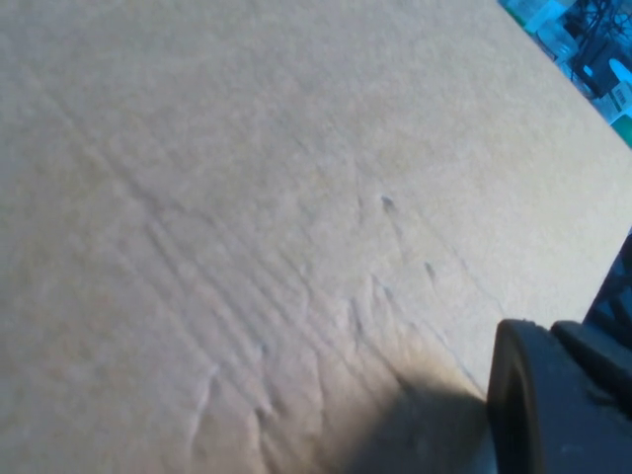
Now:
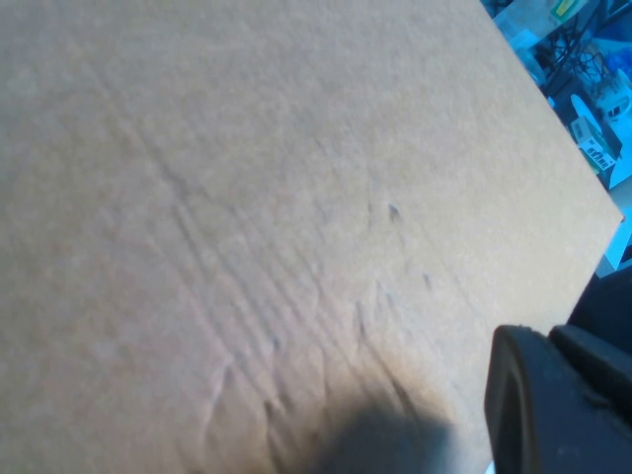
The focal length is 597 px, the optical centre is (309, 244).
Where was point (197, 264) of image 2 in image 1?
[174, 279]
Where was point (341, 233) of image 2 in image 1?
[330, 231]
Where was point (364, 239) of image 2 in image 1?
[356, 234]
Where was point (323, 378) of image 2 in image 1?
[318, 380]
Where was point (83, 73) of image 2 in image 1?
[44, 105]
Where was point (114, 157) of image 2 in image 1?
[79, 183]
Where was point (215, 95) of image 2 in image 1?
[185, 109]
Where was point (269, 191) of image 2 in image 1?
[248, 197]
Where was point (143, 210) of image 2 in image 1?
[114, 232]
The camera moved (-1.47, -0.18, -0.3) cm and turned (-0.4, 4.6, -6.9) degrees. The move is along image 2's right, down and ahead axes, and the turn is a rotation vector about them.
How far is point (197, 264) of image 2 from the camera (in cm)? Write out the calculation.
Match in image 1: (174, 279)
Lens distortion: small
Without the rotation = (174, 279) rotated by (0.4, -4.6, 6.9) degrees = (120, 256)
Parallax in x = 120 - 197 = -77 px
Pixels from centre = 120 - 309 = -189 px
Depth = (focal length × move right - pixels from centre × move ahead) / parallax = (597 × (-1.47) - (-189) × (-0.3)) / (-77) = (-877.59 - 56.7) / (-77) = -934.29 / (-77) = 12.1 cm
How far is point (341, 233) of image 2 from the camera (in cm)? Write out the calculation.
Match in image 1: (330, 231)
Lens distortion: small
Without the rotation = (330, 231) rotated by (0.4, -4.6, 6.9) degrees = (284, 227)
Parallax in x = 284 - 341 = -57 px
Pixels from centre = 284 - 309 = -25 px
Depth = (focal length × move right - pixels from centre × move ahead) / parallax = (597 × (-1.47) - (-25) × (-0.3)) / (-57) = (-877.59 - 7.5) / (-57) = -885.09 / (-57) = 15.5 cm
